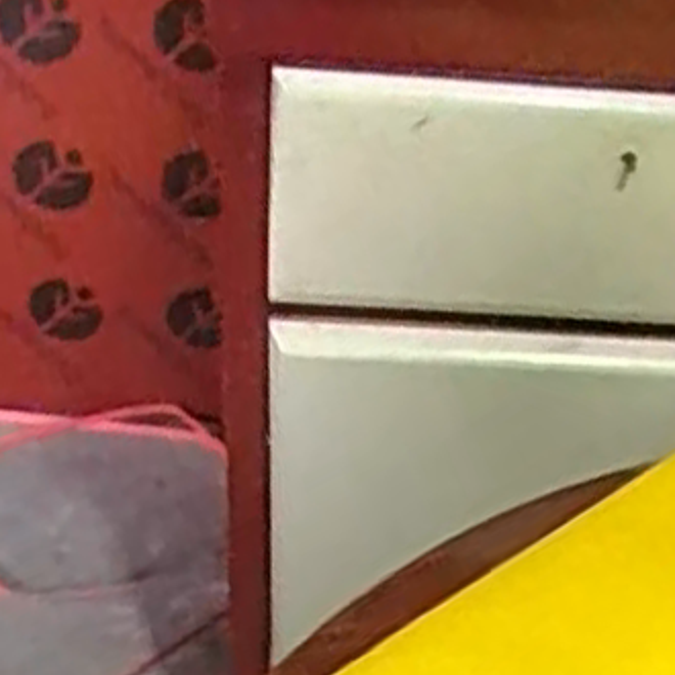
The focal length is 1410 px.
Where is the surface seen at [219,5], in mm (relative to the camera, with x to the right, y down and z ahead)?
(-55, -155, 654)

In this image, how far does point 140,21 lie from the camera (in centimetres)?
116.8

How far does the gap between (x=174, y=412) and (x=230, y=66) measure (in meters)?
0.758

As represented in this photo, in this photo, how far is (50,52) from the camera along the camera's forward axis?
3.948 feet

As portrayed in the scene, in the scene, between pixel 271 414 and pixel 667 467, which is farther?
pixel 271 414

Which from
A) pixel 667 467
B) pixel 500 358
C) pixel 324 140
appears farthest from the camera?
pixel 500 358

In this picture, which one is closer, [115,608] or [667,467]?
[667,467]

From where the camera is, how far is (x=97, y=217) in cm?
131.2

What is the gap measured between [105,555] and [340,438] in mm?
567

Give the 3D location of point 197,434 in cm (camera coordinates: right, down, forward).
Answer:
(-14.1, 9.7, 141.9)

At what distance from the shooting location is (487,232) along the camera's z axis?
0.681 meters

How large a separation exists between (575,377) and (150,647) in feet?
1.889

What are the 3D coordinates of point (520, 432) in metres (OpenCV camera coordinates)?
(0.097, 0.050, 0.748)

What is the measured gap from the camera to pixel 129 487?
1.366m

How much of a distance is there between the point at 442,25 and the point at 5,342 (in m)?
0.846

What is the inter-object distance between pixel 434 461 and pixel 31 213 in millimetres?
671

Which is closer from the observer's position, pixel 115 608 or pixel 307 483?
pixel 307 483

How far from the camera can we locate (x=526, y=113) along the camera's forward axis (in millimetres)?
638

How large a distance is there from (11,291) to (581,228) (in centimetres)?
80.9

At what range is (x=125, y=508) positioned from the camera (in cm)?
135.7

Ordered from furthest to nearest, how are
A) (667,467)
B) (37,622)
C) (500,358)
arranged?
(37,622)
(500,358)
(667,467)

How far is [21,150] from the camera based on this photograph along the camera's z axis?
4.159ft

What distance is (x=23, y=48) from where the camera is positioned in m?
1.195
